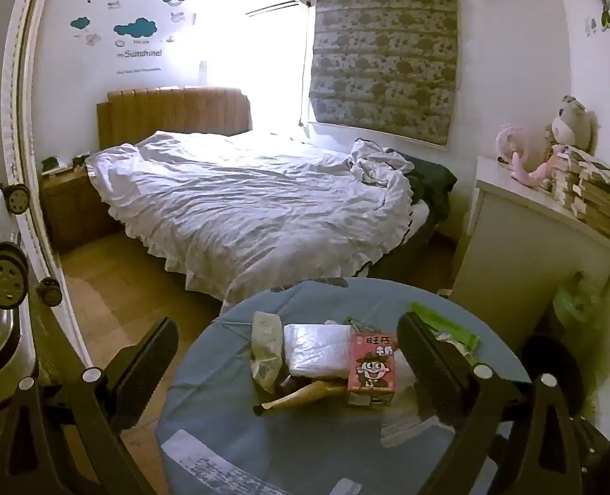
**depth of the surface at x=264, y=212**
About 100.8 centimetres

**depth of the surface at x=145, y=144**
About 176.2 centimetres

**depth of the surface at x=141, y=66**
About 161.5 centimetres

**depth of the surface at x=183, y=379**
About 30.1 centimetres

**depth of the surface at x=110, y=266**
About 133.7 centimetres

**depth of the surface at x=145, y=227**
About 113.1 centimetres

